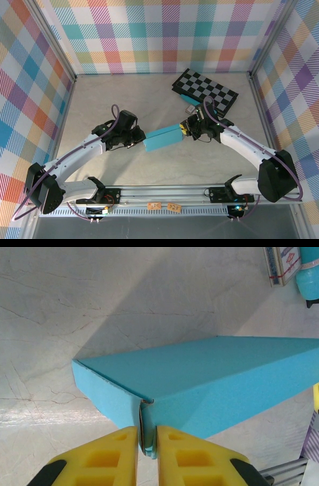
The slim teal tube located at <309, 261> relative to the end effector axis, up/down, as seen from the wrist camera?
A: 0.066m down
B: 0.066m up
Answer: B
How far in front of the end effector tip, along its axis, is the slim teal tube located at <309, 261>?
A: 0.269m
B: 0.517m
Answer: A
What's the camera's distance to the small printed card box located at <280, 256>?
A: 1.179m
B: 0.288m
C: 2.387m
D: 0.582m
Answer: B
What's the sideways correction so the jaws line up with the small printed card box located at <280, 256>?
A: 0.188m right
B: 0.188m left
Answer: A
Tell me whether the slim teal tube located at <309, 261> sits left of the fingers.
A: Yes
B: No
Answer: B
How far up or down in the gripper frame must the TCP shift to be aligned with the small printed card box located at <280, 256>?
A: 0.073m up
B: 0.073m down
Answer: A
